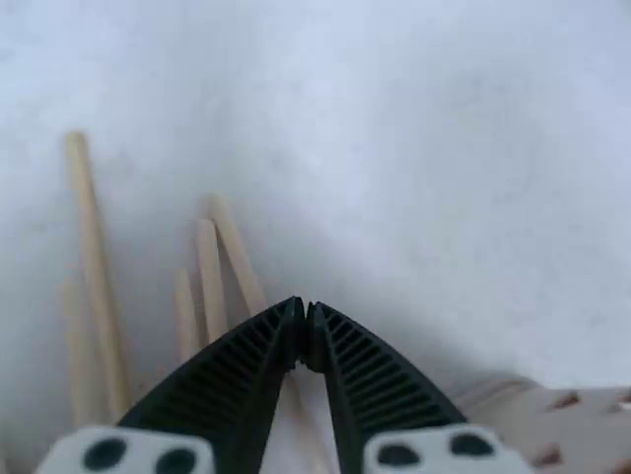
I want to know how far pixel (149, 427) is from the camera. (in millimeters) 79 mm
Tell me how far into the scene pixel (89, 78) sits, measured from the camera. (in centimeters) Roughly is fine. 15 cm
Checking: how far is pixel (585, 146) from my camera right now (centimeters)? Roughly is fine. 19 cm
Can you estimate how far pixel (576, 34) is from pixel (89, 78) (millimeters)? 216 mm
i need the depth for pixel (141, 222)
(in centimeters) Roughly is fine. 14 cm
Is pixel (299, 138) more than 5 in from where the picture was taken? yes
